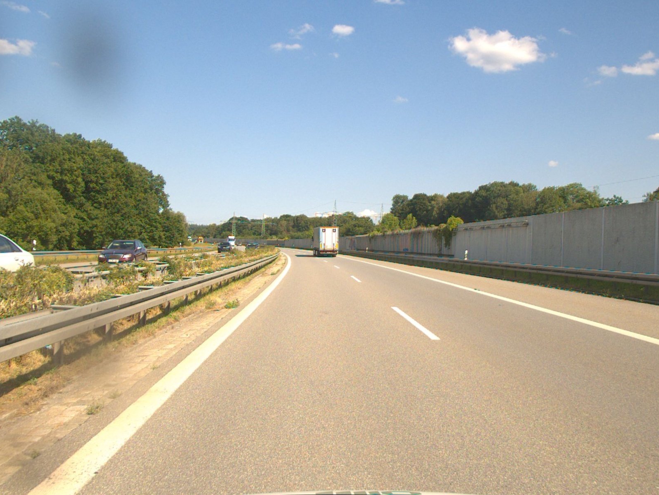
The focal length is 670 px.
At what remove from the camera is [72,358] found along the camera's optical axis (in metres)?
8.22

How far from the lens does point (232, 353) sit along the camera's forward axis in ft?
31.2

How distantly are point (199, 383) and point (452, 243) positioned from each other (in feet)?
148

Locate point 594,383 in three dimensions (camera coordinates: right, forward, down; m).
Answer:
(3.01, 7.54, 1.47)

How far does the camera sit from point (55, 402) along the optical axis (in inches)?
262

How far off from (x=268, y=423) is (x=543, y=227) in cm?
2968

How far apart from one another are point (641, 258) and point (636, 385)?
18076 millimetres

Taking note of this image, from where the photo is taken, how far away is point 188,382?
7451 mm

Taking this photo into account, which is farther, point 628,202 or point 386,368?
point 628,202

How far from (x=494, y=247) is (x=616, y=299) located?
2248 centimetres

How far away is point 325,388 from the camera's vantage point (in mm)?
7212

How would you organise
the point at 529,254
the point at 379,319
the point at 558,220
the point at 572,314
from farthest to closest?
the point at 529,254, the point at 558,220, the point at 572,314, the point at 379,319

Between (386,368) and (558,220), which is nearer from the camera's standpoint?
(386,368)

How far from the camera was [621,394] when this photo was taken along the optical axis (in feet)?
22.9

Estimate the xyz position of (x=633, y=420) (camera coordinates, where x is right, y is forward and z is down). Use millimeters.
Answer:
(2685, 5864, 1457)

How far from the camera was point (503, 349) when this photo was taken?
991 cm

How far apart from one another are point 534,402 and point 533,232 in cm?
2925

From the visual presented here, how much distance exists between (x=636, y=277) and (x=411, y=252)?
4776 centimetres

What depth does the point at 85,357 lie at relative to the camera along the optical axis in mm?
8425

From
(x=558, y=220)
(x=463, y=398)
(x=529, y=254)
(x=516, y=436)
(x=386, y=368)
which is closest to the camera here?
(x=516, y=436)

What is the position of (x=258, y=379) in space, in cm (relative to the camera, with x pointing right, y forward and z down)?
(-81, 770, 145)

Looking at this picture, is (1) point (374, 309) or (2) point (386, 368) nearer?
(2) point (386, 368)

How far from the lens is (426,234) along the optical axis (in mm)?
60478
